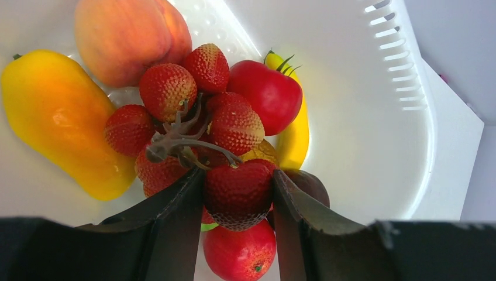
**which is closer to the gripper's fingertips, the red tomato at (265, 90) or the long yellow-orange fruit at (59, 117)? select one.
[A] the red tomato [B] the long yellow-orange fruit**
A

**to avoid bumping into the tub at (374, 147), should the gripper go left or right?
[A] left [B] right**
A

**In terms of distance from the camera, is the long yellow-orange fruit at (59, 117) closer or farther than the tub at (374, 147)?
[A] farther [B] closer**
B

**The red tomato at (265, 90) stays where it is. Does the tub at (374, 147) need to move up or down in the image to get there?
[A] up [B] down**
A

